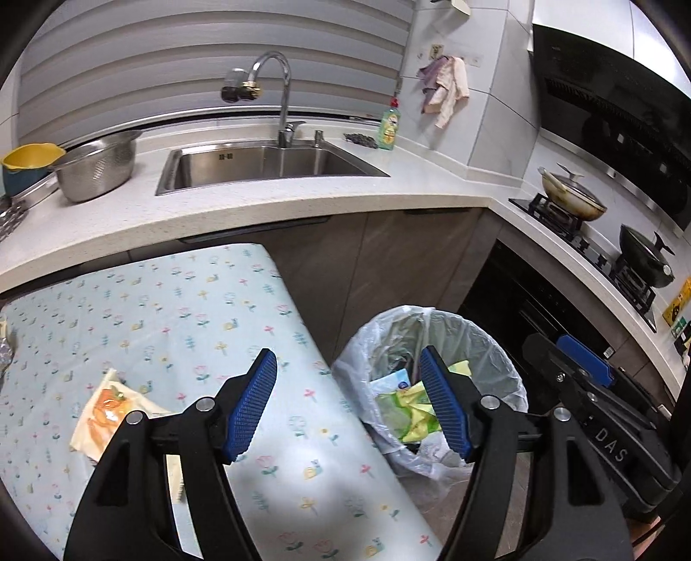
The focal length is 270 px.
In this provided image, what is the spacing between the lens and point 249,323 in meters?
0.312

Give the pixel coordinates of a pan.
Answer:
[570,199]

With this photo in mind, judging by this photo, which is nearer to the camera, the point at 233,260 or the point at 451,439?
the point at 451,439

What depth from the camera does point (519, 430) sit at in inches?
2.38

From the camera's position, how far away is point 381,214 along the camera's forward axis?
1.987 feet

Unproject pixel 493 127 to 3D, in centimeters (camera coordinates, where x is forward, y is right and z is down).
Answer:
(77.3, 55.7, -57.9)

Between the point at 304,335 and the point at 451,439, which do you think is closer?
the point at 451,439

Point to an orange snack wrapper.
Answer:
(104, 410)

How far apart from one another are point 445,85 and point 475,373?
971mm

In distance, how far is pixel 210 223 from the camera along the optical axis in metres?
0.398

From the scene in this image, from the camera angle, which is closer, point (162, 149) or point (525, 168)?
point (162, 149)

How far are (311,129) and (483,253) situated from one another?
0.799 metres

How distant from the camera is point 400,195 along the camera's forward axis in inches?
22.86

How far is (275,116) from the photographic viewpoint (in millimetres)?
849

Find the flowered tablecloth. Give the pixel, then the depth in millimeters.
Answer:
(173, 311), 299 millimeters

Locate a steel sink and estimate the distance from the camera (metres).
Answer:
(268, 166), 0.836 metres

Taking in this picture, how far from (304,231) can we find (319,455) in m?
0.417

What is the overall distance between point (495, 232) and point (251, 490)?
3.126 feet

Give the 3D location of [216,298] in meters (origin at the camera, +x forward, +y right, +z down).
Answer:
(0.333, -0.178, 0.025)

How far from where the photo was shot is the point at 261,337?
300mm

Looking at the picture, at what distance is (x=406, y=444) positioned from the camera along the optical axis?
363mm
